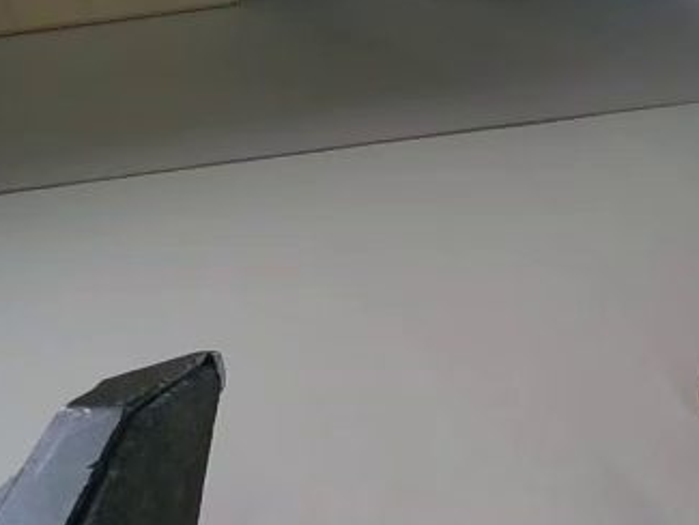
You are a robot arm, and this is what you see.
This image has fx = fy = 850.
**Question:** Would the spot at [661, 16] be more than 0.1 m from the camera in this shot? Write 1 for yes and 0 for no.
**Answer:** 1

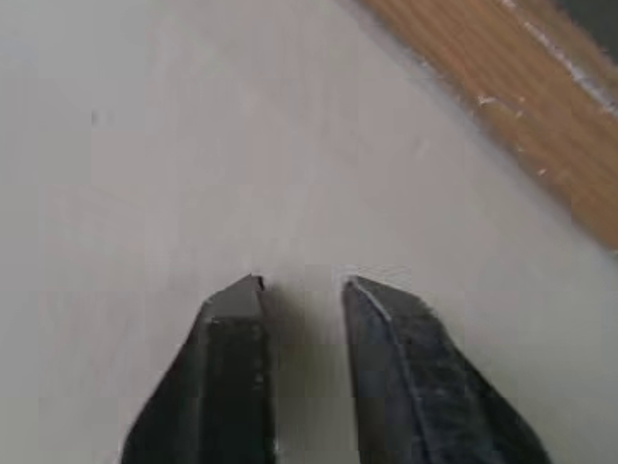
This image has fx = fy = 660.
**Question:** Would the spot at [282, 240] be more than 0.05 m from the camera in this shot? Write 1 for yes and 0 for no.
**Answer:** 1

